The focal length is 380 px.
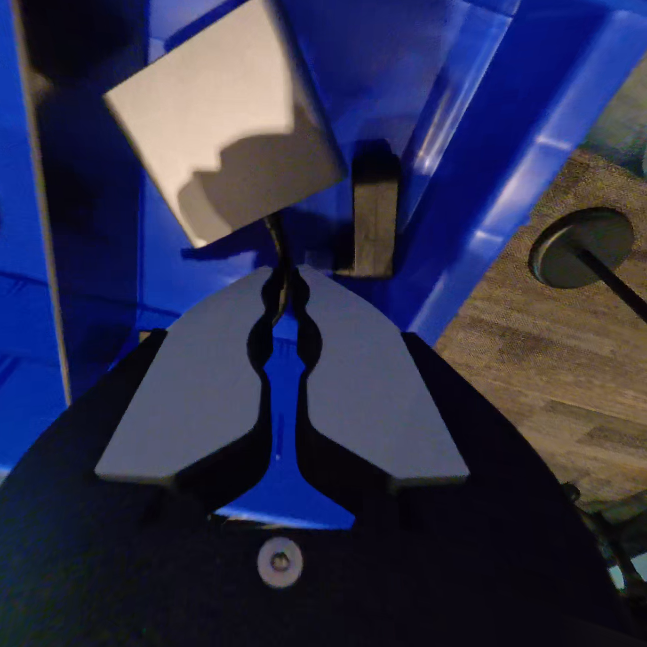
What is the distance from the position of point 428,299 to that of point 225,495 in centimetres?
11.7

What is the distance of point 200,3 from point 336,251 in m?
0.116

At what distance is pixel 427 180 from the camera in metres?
0.174

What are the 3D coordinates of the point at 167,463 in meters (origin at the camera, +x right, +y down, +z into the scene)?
(-0.027, 0.024, 0.064)

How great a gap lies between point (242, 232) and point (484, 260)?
0.369ft

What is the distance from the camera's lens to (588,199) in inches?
39.39

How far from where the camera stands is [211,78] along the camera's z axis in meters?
0.103

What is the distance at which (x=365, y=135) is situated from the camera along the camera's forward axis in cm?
16.0

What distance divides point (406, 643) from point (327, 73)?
0.546 ft

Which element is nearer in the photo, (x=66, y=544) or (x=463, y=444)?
(x=66, y=544)

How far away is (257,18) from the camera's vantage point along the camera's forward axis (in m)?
0.097

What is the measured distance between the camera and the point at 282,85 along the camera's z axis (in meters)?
0.105

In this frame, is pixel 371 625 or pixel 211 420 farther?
pixel 211 420

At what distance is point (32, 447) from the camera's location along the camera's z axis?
64 millimetres

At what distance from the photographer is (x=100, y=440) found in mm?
66

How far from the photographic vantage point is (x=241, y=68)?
0.102 m

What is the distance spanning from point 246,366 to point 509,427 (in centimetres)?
5.3

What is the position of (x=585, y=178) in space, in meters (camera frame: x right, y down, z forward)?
(0.621, -0.356, 0.965)

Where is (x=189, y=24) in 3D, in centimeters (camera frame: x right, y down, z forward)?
(-5.1, -11.3, 13.0)

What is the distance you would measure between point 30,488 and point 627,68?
170mm

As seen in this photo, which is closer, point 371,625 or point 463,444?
point 371,625
